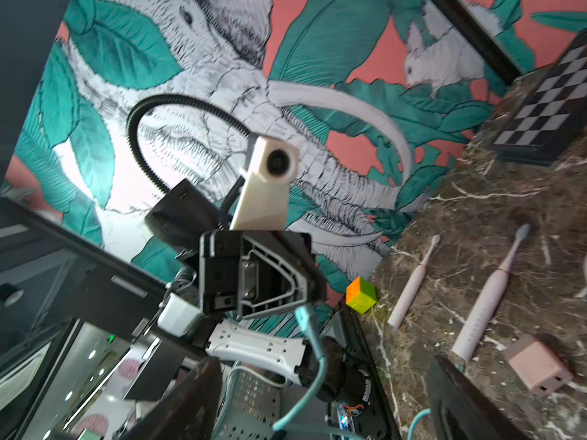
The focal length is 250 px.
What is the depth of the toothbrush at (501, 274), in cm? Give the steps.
Real size: about 20.9 cm
Endpoints: (459, 356), (528, 224)
Size in pixels = sqrt((528 - 459)^2 + (356 - 224)^2) = 149 px
Depth = focal length * real size / size in pixels = 250 * 20.9 / 149 = 35.1 cm
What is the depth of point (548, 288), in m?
0.32
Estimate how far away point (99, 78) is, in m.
0.57
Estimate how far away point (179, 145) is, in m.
0.62
